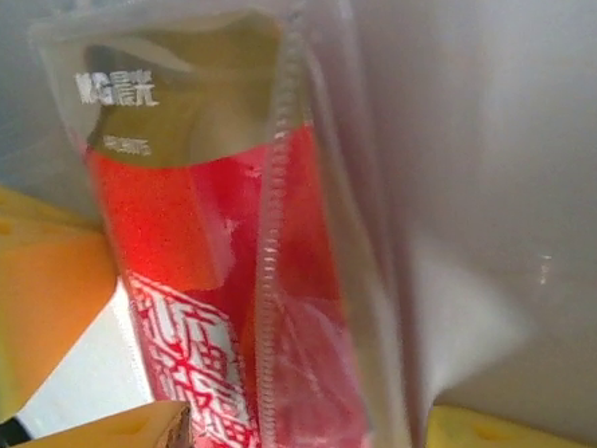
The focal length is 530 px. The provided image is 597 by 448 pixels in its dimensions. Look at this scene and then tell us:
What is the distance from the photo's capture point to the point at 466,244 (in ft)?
0.236

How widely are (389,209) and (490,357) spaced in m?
0.026

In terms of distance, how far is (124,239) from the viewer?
0.107 meters

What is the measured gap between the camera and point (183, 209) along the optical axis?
9.2 cm

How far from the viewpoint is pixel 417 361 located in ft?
0.290

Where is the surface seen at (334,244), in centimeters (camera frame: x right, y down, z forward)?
(0.6, 0.3, 8.6)

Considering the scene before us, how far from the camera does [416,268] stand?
0.078 metres

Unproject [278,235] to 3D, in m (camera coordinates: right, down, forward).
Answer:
(-0.003, 0.002, 0.086)

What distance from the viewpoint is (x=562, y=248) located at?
6.5cm

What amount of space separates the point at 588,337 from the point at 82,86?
93mm

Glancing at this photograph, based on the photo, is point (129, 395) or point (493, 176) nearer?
point (493, 176)

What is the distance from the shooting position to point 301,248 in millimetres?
86

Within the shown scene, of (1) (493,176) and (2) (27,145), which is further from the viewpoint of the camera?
(2) (27,145)

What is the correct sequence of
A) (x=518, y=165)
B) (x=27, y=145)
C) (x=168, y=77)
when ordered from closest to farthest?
(x=518, y=165) → (x=168, y=77) → (x=27, y=145)

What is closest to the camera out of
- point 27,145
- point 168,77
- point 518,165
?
point 518,165

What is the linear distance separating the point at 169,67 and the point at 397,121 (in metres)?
0.039

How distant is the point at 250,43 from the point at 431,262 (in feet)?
0.137

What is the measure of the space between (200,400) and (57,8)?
83mm

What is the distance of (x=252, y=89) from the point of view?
0.079 meters

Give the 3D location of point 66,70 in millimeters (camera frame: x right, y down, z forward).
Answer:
(-44, -29, 101)

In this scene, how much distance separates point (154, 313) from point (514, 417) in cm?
7.0

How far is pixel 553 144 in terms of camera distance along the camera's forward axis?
0.061 meters

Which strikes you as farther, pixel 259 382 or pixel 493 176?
pixel 259 382
